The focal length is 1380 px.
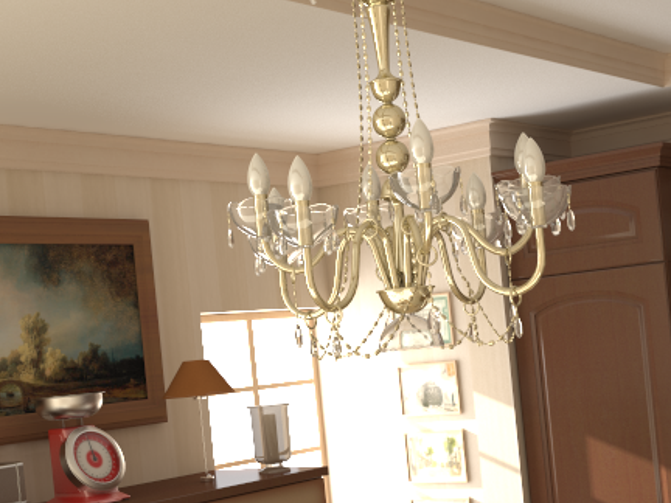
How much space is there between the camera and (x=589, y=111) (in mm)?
5037

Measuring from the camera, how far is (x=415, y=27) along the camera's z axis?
11.4 ft

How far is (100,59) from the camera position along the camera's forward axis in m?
3.46

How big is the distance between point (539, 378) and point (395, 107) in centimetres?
302

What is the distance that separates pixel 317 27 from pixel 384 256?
1.38 m

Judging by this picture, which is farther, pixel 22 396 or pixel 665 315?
pixel 665 315

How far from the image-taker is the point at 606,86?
456cm

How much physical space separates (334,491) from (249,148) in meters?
1.41

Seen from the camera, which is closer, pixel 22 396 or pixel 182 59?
pixel 182 59

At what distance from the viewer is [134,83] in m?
3.77

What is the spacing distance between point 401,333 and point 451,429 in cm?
316

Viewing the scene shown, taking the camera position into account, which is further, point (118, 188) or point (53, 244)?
point (118, 188)

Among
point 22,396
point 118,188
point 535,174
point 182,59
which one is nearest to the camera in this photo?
point 535,174

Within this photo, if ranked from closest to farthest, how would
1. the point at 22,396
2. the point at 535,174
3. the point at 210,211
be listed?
the point at 535,174, the point at 22,396, the point at 210,211

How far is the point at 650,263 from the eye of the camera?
15.4 ft

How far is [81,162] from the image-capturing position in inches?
175

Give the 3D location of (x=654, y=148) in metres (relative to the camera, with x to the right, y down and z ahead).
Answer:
(1.07, -0.34, 4.65)

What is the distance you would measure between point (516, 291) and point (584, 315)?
2962 millimetres

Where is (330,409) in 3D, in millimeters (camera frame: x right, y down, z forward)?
(-22, 628, 5456)

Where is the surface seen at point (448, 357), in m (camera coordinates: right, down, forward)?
(0.42, 0.40, 5.13)

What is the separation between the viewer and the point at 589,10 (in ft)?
12.8

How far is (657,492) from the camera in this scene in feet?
15.3

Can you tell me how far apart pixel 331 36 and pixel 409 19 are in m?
0.20
